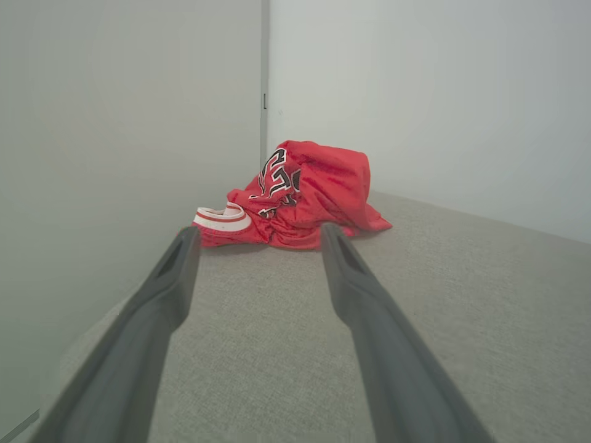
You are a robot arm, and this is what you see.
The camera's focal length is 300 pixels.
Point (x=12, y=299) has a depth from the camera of 14.3 inches.
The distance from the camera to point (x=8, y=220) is 13.3 inches.
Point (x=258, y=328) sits 10.4 inches from the camera.
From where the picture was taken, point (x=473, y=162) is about 24.4 inches away.
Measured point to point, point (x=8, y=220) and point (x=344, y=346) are 16.3 inches apart.
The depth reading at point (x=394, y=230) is 15.9 inches.
